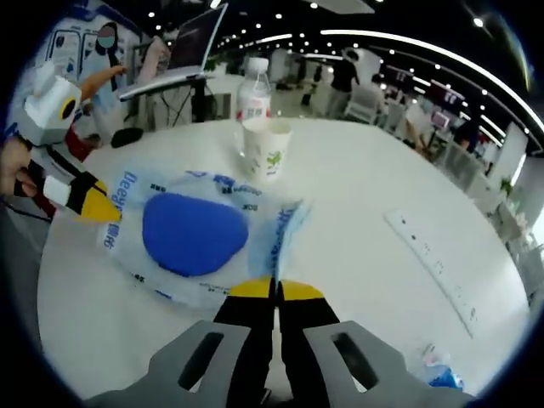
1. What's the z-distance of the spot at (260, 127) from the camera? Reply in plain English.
The distance between the lens and the spot at (260, 127) is 25.0 centimetres.
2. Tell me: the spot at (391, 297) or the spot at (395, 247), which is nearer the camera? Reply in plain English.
Of the spot at (391, 297) and the spot at (395, 247), nearest the camera position is the spot at (391, 297).
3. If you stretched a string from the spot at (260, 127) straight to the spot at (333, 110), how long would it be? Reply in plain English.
Straight-line distance, the spot at (260, 127) to the spot at (333, 110): 337.0 centimetres.
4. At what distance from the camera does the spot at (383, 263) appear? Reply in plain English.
The z-distance from the camera to the spot at (383, 263) is 17.9 centimetres.
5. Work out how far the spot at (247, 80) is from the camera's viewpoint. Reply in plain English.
Looking through the camera, the spot at (247, 80) is about 23.8 centimetres away.
